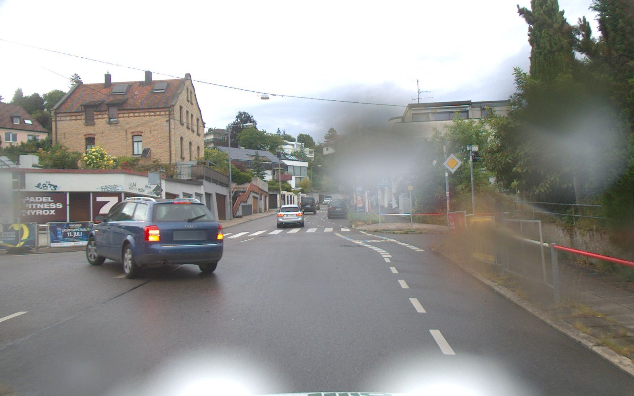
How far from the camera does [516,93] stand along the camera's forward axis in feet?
45.4

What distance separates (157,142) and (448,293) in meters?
46.9

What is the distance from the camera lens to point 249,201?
6141 cm

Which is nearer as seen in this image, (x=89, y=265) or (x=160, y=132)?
(x=89, y=265)

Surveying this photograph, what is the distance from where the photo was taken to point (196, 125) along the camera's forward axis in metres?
59.0

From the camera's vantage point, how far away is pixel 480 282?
10.0 m

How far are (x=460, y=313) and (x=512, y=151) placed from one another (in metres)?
6.50

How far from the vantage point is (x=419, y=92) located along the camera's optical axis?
5246 centimetres

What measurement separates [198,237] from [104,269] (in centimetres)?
323

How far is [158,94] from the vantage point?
54.6 metres

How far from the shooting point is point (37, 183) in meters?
24.9

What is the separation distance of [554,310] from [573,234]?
510cm

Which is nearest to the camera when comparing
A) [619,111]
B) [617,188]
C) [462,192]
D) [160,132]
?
[617,188]

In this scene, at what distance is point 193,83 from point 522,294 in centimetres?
5420

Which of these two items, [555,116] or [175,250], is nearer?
[175,250]

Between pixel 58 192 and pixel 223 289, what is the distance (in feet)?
66.7

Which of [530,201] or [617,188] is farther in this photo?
[530,201]

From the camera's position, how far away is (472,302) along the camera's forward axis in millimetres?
8074

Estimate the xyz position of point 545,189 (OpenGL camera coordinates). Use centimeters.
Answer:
(510, 11, -1218)

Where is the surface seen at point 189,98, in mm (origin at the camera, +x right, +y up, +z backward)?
(-14138, 9853, -56939)

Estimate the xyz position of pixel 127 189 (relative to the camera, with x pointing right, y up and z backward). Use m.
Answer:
(-9.96, 0.26, -27.36)

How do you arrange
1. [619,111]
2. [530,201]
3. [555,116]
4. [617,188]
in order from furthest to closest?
1. [530,201]
2. [555,116]
3. [619,111]
4. [617,188]

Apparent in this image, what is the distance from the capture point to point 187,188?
3832 centimetres
